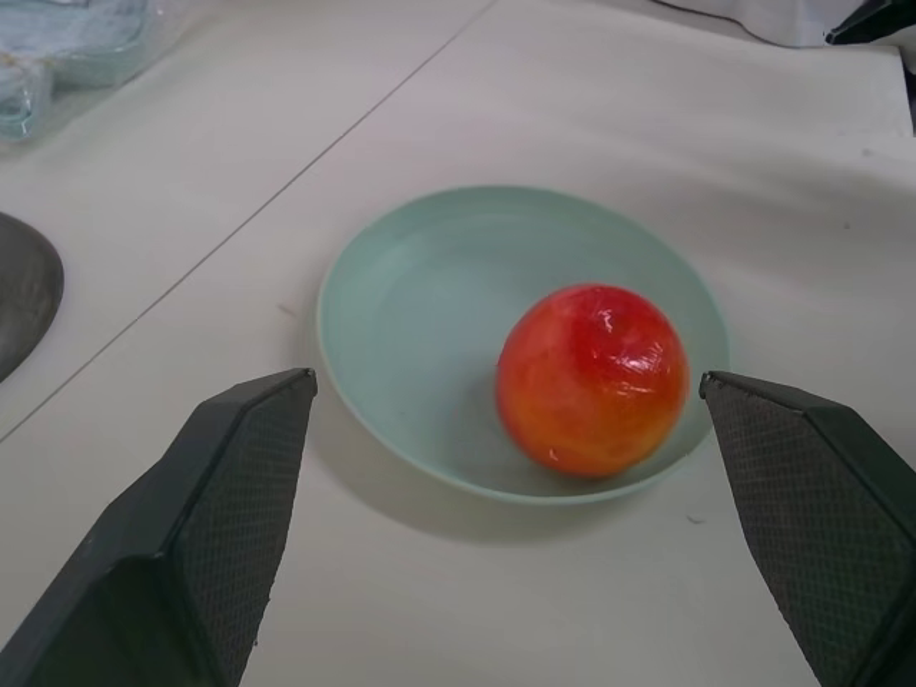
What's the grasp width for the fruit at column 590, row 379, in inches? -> 2.9in wide.
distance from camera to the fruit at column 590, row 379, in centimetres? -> Around 19.8cm.
